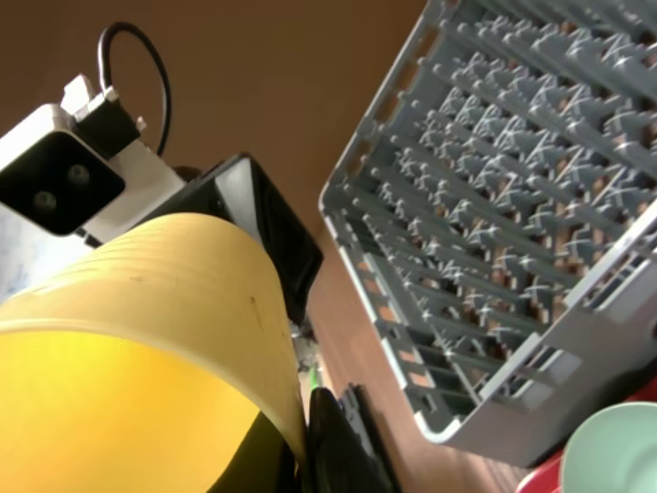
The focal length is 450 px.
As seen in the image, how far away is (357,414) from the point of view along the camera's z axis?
625 mm

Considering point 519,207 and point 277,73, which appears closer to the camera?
point 519,207

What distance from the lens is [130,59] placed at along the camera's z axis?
2.304 ft

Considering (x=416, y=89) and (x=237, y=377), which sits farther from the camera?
(x=416, y=89)

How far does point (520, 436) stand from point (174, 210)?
0.335m

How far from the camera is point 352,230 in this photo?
67.1 cm

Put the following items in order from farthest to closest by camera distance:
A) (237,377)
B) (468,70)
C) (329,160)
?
(329,160) > (468,70) > (237,377)

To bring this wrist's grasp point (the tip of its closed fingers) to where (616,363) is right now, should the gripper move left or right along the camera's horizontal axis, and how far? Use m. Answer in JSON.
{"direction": "right", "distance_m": 0.220}

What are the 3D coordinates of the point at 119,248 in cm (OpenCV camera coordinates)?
(-5.0, 0.0, 10.3)

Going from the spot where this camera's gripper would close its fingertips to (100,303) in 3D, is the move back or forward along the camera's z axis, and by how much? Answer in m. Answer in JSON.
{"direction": "back", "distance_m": 0.025}

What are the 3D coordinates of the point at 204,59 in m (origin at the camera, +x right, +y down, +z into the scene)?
(-0.210, -0.316, 0.736)

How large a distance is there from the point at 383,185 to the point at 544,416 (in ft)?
1.165

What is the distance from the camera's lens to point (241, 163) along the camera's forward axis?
19.3 cm

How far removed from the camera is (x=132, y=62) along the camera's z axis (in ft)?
2.308

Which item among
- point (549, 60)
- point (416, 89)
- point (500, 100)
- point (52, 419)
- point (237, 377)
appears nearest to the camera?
point (237, 377)

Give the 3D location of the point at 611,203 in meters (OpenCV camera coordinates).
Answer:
(0.244, -0.037, 0.397)

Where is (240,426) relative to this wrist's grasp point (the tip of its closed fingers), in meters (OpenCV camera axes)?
(-0.018, 0.015, 0.025)

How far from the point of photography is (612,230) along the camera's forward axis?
38.8cm

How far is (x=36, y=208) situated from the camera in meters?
0.181

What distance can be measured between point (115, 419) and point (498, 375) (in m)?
0.292

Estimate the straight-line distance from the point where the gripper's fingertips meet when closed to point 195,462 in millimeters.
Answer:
44

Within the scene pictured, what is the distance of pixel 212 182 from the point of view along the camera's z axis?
0.648ft

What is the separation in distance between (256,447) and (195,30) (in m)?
0.781

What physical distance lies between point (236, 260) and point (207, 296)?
0.028 m

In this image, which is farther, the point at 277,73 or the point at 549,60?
the point at 277,73

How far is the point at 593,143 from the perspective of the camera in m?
0.372
